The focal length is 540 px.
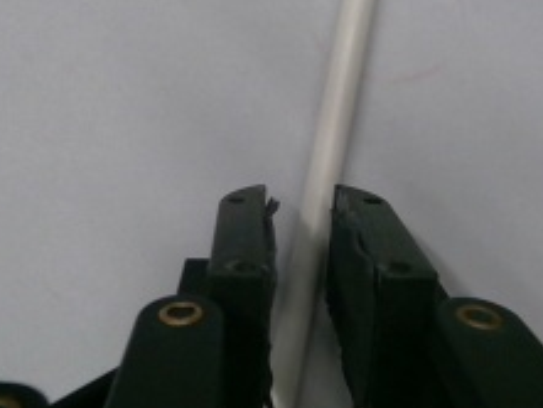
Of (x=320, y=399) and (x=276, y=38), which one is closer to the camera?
(x=320, y=399)

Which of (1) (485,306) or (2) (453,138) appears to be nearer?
(1) (485,306)

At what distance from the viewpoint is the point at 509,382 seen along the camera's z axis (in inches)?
2.27

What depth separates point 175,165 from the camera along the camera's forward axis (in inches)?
4.77

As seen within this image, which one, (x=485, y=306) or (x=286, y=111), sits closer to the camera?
(x=485, y=306)

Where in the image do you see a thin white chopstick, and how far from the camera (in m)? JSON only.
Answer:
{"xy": [347, 79], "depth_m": 0.128}

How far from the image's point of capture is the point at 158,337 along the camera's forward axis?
0.202 feet

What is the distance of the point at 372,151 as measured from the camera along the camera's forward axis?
122mm

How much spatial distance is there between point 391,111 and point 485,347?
73mm

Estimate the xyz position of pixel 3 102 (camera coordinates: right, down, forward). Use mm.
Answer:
(-67, -25, 128)

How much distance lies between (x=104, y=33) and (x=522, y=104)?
104 mm

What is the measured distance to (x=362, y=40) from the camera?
0.433 ft

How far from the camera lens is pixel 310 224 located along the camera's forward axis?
3.79 inches

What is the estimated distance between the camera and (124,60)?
0.132 metres

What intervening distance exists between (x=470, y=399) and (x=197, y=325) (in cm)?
3.1

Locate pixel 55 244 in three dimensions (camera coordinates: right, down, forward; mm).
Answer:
(-48, 9, 115)

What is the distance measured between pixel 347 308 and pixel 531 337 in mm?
25

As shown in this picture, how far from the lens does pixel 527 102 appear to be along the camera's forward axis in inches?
4.92
